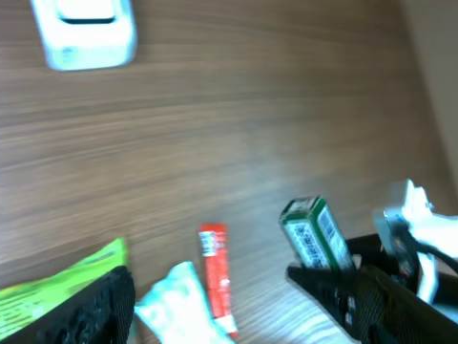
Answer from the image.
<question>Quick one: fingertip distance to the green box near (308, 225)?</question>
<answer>about 15.4 cm</answer>
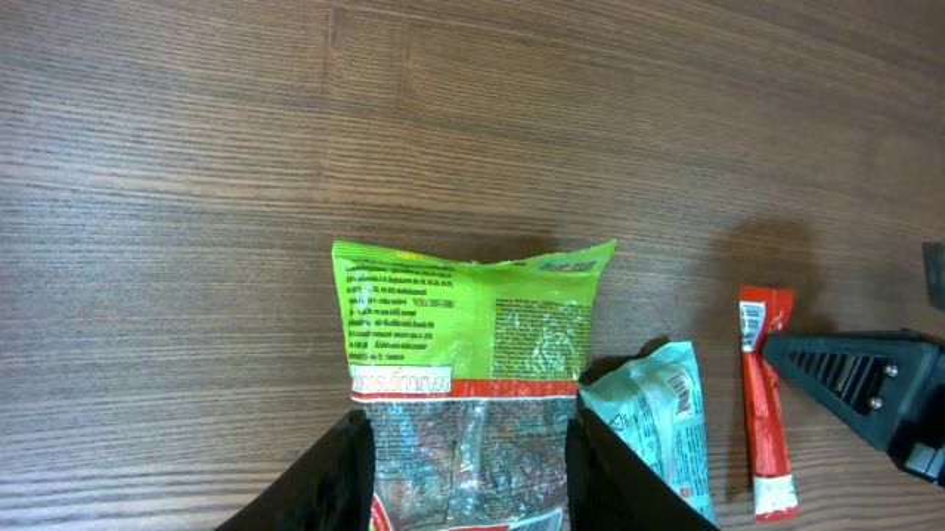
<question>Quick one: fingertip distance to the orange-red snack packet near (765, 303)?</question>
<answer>about 29.2 cm</answer>
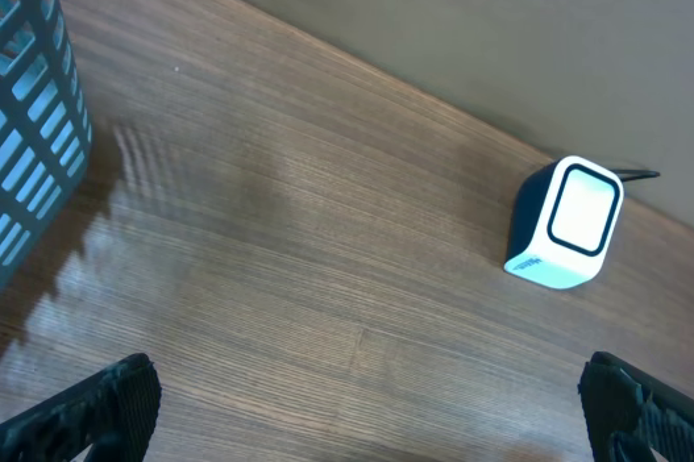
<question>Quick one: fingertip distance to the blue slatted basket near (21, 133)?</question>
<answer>about 24.9 cm</answer>
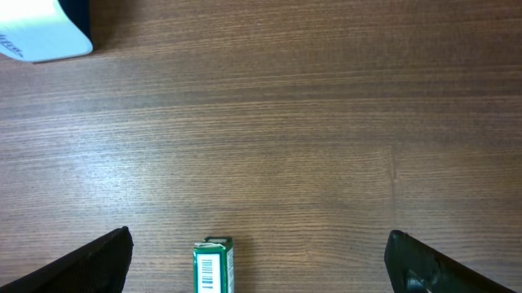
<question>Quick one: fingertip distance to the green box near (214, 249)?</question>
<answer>about 12.1 cm</answer>
